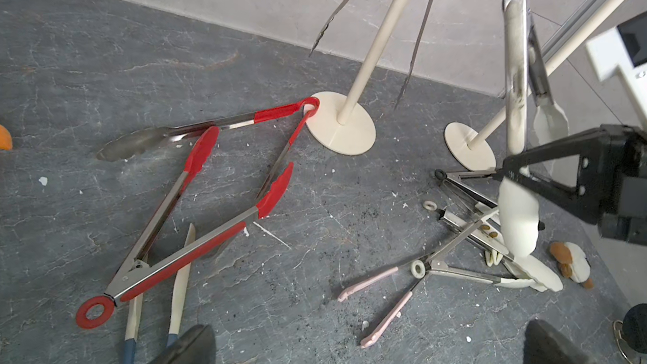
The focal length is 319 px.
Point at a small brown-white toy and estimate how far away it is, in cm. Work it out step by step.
Position in the image: (570, 261)
Edge pixels: (560, 242), (586, 287)
Span in the image = √((586 − 560)² + (287 − 242)²) = 52 px
True span ≈ 9.5 cm
Distance from the camera = focal length × true span ÷ span in the image = 319 × 9.5 ÷ 52 = 58.3 cm
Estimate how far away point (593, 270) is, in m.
0.665
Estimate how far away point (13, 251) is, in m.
0.293
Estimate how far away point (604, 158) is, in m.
0.234
